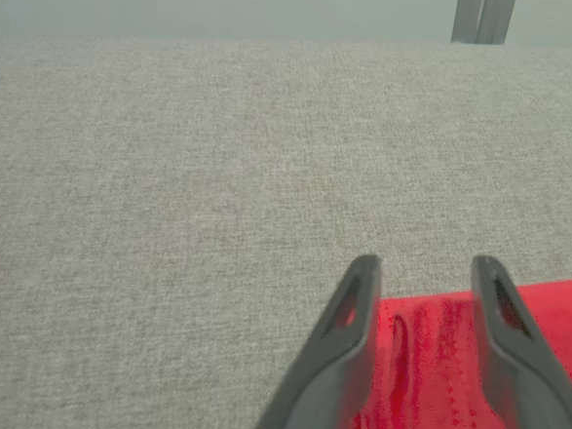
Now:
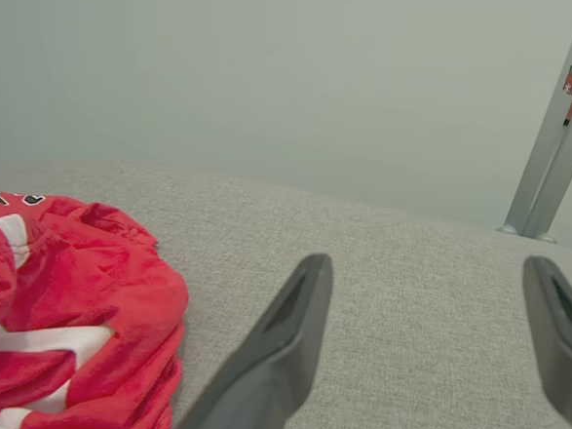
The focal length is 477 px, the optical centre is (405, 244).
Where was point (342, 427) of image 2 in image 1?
[230, 420]
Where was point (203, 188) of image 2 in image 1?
out of view
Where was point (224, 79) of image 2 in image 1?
out of view
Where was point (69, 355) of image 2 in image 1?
out of view
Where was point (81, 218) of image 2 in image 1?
out of view
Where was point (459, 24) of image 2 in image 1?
out of view
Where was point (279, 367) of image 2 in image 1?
on the gripper
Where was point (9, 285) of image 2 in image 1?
out of view
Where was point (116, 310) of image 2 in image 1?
out of view
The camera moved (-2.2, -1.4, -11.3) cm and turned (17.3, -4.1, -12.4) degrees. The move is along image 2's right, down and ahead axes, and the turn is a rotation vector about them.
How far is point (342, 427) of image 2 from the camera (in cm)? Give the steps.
Same point in image 1: (230, 420)
Lens distortion: small
With the camera's turn undone = (230, 420) rotated by (-17.3, 4.1, 12.4) degrees = (188, 553)
Parallax in x = 188 - 342 = -154 px
Pixels from centre = 188 - 405 = -217 px
Depth = (focal length * move right - pixels from centre * move ahead) / parallax = (477 * (-2.2) - (-217) * (-11.3)) / (-154) = (-1049.4 - 2452.1) / (-154) = -3501.5 / (-154) = 22.7 cm
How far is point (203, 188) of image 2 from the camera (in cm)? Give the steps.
Same point in image 1: out of view, so can't triangulate
Estimated depth ≈ 40.3 cm
